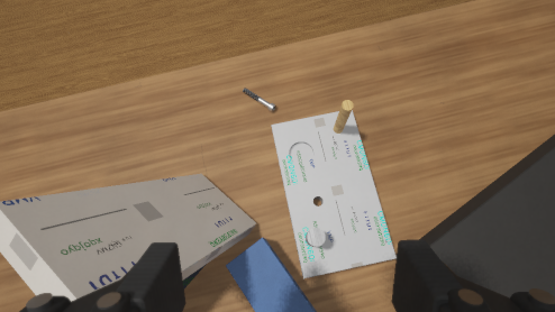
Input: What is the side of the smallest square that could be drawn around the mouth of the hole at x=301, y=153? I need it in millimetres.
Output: 21
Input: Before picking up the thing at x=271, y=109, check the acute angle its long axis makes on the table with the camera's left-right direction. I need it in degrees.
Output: 35
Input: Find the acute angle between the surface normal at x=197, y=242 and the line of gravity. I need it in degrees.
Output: 67
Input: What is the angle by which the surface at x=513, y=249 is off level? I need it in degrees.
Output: 0
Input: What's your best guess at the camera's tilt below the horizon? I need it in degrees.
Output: 73
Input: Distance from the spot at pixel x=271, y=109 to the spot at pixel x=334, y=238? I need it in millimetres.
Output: 123
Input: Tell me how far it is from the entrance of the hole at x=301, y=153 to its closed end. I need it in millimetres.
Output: 3
